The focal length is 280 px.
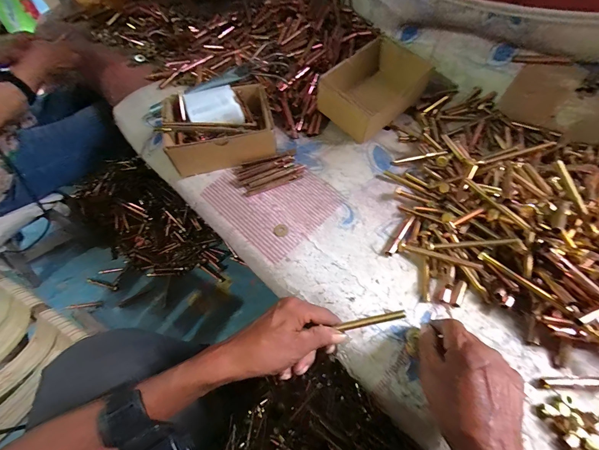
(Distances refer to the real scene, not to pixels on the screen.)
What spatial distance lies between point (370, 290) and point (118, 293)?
34.31 inches

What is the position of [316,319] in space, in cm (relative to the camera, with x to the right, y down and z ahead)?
(1.9, 10.7, 31.7)

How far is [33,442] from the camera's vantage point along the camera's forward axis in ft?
0.817

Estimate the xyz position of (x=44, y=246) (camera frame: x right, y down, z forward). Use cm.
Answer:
(-81.6, 6.8, 89.9)

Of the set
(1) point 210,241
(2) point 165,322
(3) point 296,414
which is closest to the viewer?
(3) point 296,414

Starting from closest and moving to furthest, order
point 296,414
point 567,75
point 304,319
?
1. point 304,319
2. point 567,75
3. point 296,414

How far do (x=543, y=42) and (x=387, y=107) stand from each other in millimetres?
281

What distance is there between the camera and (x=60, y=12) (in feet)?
3.400

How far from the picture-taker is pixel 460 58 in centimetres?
62.4

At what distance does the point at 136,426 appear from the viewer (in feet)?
0.867

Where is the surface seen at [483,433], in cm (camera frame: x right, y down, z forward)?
(15.1, 17.0, 23.0)

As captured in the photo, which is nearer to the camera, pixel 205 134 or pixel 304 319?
pixel 304 319

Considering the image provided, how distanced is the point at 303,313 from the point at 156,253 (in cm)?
82.5

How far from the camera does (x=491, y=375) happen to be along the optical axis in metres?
0.246

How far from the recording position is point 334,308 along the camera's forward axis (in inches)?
14.75

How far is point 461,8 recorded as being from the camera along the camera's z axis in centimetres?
50.5

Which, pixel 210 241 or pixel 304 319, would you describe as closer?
pixel 304 319

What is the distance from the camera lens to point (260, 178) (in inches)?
19.35

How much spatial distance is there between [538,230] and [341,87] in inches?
16.92

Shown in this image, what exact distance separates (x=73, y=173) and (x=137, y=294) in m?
0.459

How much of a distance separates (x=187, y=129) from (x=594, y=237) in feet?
1.947

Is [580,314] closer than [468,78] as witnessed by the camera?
Yes

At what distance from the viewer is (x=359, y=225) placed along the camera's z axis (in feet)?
1.486
